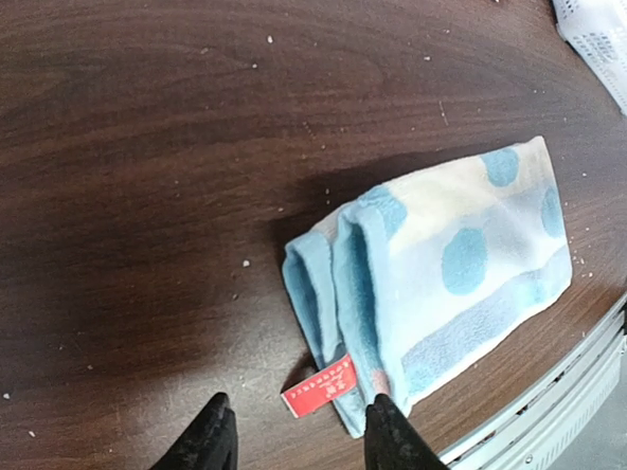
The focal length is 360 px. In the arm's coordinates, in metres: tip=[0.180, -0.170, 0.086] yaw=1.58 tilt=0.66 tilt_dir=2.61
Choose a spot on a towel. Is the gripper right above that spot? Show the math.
Towel: pixel (418, 274)
Where the gripper would land: (239, 353)
Error right in the picture ≈ 0.094 m
Error up in the picture ≈ 0.040 m
Picture right, in the arm's axes = (cos(yaw), sin(yaw)) = (cos(1.58), sin(1.58)) = (-0.009, 1.000)
Picture up, in the arm's axes = (-sin(yaw), cos(yaw)) = (-1.000, -0.009)
Move = error right × picture right + error up × picture up = 0.094 × (-0.009, 1.000) + 0.040 × (-1.000, -0.009) = (-0.041, 0.094) m
Goal = tip + move = (0.180, -0.170) + (-0.041, 0.094) = (0.139, -0.076) m
Distance to move = √((-0.041)² + 0.094²) = 0.103 m
Lined up (within 0.02 m)? 0.103 ≥ 0.02, so no
